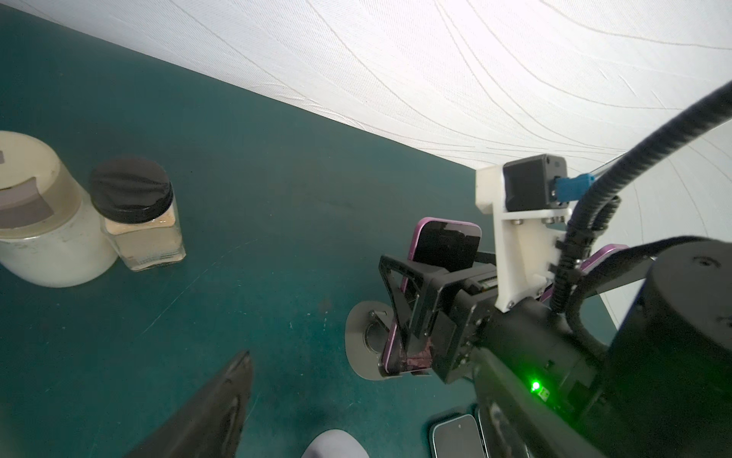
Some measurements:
Operator: For the white jar located at (57, 252), what's the left/right correction for the gripper? Tell me briefly.
Robot: Close to 0.207 m to the left.
Operator: lateral offset of the purple-edged phone from the gripper fingers? Tell me briefly.
Robot: About 0.076 m to the right.
Operator: In the approach direction, what's the distance between the fingertips and the purple-edged phone? Tell me briefly.
Robot: About 0.128 m along the axis.
Operator: How far forward must the end effector still travel before its fingertips draw level with the white jar located at (57, 252)? Tell me briefly.
Robot: Around 0.089 m to go.
